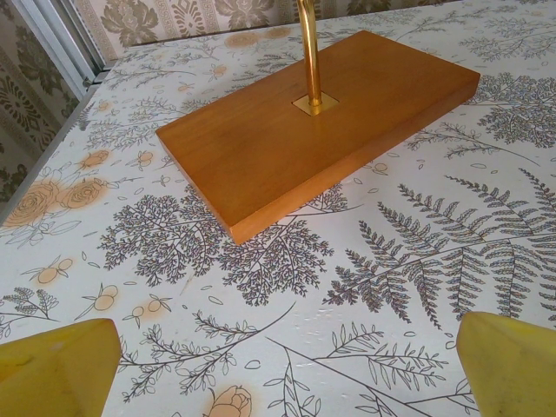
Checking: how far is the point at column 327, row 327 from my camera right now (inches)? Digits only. 6.3
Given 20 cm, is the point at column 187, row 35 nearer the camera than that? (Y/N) N
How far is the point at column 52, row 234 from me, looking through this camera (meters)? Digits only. 0.225
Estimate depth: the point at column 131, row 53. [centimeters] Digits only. 40.0
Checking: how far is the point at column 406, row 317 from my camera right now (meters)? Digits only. 0.156
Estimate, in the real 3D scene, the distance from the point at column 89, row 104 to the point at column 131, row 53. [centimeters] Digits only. 10.7
